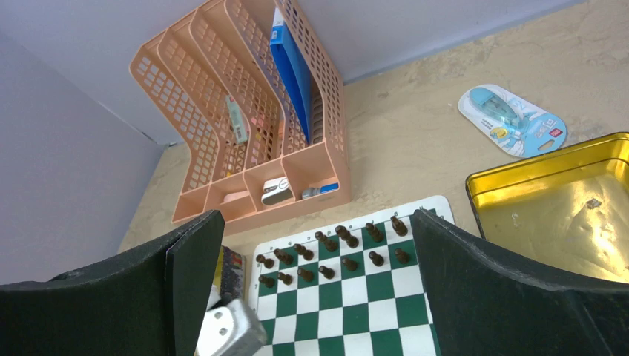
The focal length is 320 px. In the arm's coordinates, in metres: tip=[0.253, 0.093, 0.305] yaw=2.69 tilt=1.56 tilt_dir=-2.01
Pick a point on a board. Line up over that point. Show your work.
Board: at (357, 313)
Going straight down, the gripper lands at: (450, 339)
Offset right in the image ≈ -0.110 m
Offset up in the image ≈ 0.042 m
Image right, in the arm's axes = (cos(yaw), sin(yaw)) = (cos(2.69), sin(2.69)) = (-0.900, 0.436)
Image up, in the arm's axes = (-sin(yaw), cos(yaw)) = (-0.436, -0.900)
Move = offset right * image right + offset up * image up = -0.110 * (-0.900, 0.436) + 0.042 * (-0.436, -0.900) = (0.081, -0.086) m
Goal = tip + move = (0.253, 0.093) + (0.081, -0.086) = (0.334, 0.007) m
Length of the move = sqrt(0.081^2 + (-0.086)^2) = 0.118 m
Lined up before the move (within 0.02 m)? 0.118 >= 0.02, so no
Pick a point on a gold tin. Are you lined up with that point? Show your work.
Gold tin: at (549, 200)
Going straight down, the gripper lands at: (450, 339)
Offset right in the image ≈ 0.147 m
Offset up in the image ≈ 0.136 m
Image right, in the arm's axes = (cos(yaw), sin(yaw)) = (cos(2.69), sin(2.69)) = (-0.900, 0.436)
Image up, in the arm's axes = (-sin(yaw), cos(yaw)) = (-0.436, -0.900)
Move = offset right * image right + offset up * image up = 0.147 * (-0.900, 0.436) + 0.136 * (-0.436, -0.900) = (-0.192, -0.058) m
Goal = tip + move = (0.253, 0.093) + (-0.192, -0.058) = (0.061, 0.035) m
Length of the move = sqrt((-0.192)^2 + (-0.058)^2) = 0.201 m
Lined up (within 0.02 m)? 0.201 >= 0.02, so no
